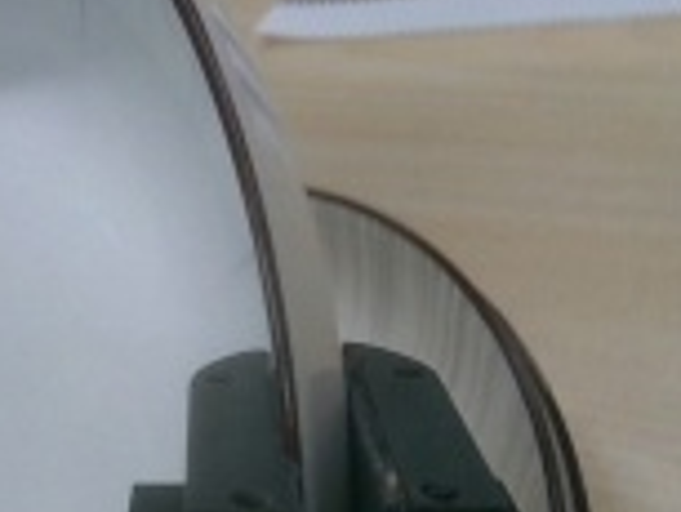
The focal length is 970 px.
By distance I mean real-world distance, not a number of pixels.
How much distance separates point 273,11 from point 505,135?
10.8 cm

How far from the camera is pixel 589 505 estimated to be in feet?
0.552

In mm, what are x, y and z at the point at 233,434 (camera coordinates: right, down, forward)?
(-10, 16, 86)

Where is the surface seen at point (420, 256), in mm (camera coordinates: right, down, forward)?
(16, 0, 213)

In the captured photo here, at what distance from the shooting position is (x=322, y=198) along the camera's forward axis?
0.244m

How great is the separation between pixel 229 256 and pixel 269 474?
0.060 m

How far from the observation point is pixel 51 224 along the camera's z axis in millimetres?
171

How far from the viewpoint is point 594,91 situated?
0.226 metres

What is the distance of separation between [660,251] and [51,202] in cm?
11.4

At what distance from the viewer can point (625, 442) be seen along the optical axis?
17.3 centimetres

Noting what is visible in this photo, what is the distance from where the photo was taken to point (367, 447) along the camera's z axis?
8.5cm

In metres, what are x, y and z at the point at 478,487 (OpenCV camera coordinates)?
(0.011, 0.018, 0.077)

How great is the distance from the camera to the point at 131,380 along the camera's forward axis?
159mm

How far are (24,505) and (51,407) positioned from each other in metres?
0.020

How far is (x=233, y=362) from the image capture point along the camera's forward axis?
0.107 m

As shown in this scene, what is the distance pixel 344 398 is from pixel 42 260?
9.5cm

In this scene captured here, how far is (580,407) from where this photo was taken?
18.1 cm

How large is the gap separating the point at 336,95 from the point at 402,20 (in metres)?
0.028
